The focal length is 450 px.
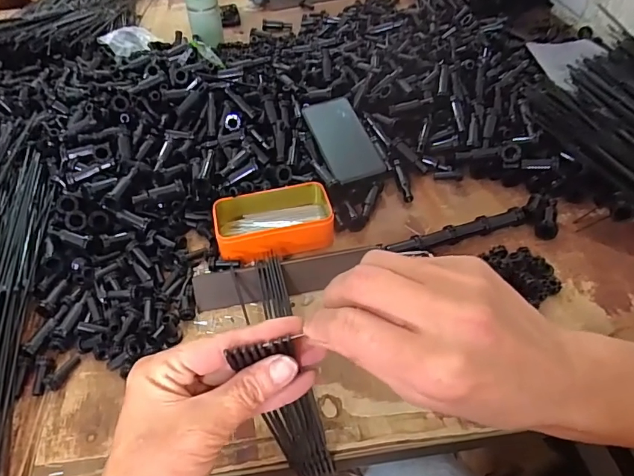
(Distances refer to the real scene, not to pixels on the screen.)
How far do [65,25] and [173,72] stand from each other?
0.320 meters

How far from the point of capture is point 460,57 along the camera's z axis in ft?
2.360

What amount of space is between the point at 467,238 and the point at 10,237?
22.30 inches

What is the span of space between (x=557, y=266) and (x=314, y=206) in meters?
0.300

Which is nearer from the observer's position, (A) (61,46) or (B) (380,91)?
(B) (380,91)

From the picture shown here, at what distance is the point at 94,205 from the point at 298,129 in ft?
0.979

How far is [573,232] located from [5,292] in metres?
0.665

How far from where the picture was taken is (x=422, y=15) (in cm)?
85.6

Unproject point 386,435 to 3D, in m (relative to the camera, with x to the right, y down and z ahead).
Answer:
(0.063, 0.182, 0.419)

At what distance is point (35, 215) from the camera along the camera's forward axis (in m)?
0.556

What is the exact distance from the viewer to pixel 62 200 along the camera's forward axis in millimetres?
539

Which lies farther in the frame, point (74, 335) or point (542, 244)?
point (542, 244)

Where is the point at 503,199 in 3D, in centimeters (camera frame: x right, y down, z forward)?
(24.6, -5.1, 61.4)

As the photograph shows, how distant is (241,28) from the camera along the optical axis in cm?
98.7

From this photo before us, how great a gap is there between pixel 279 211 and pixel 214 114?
203mm

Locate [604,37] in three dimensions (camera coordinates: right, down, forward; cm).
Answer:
(50.3, -35.3, 82.1)

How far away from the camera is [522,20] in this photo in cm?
88.8

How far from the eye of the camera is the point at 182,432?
220 millimetres

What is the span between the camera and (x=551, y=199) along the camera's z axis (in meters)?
0.596

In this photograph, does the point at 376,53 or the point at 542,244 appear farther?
the point at 376,53

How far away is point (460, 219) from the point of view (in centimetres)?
59.3

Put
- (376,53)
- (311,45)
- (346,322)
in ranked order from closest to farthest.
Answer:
1. (346,322)
2. (376,53)
3. (311,45)

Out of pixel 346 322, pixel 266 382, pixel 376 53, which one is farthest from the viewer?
pixel 376 53
